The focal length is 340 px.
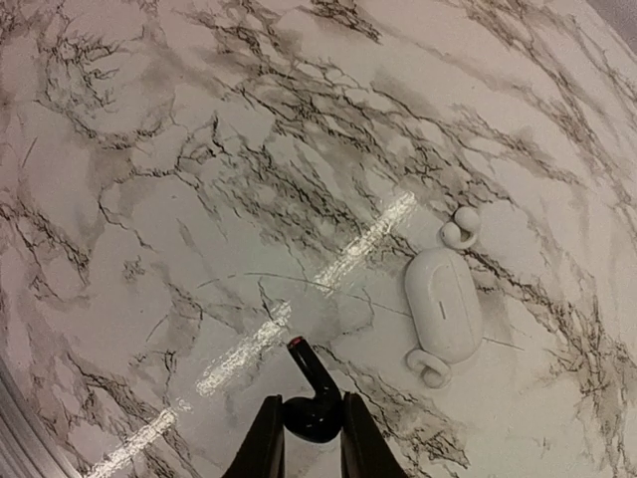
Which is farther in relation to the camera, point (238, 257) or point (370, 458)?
point (238, 257)

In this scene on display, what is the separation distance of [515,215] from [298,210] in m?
0.147

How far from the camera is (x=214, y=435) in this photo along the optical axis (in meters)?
0.178

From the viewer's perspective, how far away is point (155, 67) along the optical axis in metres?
0.223

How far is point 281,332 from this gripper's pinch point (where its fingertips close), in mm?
99

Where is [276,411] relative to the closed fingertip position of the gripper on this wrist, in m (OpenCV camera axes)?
(-0.010, -0.006, -0.012)

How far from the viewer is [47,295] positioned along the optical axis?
0.191m

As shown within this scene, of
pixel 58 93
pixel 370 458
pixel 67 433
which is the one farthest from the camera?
pixel 58 93

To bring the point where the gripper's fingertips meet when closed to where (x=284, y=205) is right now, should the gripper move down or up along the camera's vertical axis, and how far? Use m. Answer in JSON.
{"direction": "up", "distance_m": 0.070}

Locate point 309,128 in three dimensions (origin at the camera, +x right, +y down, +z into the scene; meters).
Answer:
(-0.001, -0.069, 0.213)

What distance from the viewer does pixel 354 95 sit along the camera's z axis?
0.717 feet

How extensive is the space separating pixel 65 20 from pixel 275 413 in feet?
1.278

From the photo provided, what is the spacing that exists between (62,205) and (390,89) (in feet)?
0.817

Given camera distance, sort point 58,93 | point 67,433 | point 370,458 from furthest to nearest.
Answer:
point 58,93
point 67,433
point 370,458

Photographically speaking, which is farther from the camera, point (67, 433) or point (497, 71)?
point (497, 71)

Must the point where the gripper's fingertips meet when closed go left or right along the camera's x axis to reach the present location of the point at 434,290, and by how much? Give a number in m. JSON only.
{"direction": "right", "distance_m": 0.065}

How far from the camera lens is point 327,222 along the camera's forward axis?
203 mm

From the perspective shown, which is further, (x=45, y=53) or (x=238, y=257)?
(x=45, y=53)

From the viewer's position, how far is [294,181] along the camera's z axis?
0.207 m

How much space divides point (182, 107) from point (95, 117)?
75 millimetres

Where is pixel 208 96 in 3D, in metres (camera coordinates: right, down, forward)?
(-0.070, -0.097, 0.218)

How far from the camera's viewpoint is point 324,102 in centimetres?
21.7

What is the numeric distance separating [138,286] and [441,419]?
8.08 inches

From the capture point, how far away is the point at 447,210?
0.205 metres

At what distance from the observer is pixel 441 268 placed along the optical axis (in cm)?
17.6

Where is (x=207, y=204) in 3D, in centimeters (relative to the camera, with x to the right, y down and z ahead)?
(-6.3, -1.9, 20.4)

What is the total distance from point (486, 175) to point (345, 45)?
138 mm
